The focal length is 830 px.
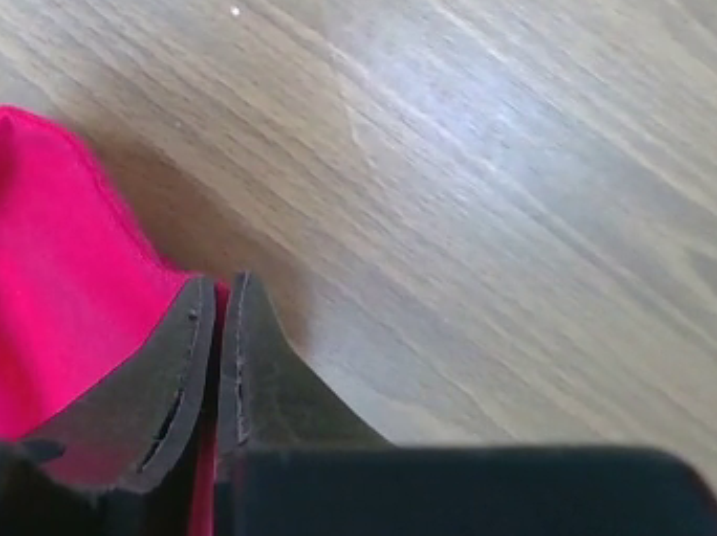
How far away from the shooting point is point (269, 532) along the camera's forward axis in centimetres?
3.3

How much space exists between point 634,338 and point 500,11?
10.0cm

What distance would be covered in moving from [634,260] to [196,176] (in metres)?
0.124

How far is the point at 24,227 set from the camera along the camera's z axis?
0.213 metres

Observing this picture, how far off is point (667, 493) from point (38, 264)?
20.6 cm

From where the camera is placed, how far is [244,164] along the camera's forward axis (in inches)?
8.91

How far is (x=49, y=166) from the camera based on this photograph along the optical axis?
20.7 centimetres

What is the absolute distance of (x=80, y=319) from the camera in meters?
0.221

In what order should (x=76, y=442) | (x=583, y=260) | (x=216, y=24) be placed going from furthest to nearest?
(x=583, y=260) > (x=216, y=24) > (x=76, y=442)

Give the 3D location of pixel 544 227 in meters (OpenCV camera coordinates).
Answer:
(0.051, -0.012, 0.237)

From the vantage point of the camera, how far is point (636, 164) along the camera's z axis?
23.4 centimetres

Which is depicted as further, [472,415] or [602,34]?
[472,415]

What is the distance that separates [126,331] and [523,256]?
11.1 centimetres

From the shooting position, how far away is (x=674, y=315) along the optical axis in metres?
0.247

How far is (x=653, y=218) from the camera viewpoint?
23.9cm

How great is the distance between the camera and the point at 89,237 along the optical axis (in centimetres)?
21.4

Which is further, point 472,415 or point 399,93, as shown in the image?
point 472,415

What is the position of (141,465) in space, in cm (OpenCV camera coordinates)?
(-1.8, 1.7, 6.9)

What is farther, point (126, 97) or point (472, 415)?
point (472, 415)

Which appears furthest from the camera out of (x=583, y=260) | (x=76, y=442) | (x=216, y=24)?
(x=583, y=260)

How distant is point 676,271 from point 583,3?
79 mm

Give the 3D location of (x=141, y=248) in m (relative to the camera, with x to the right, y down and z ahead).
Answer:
(-0.058, -0.005, 0.216)

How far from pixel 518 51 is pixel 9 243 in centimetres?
14.6
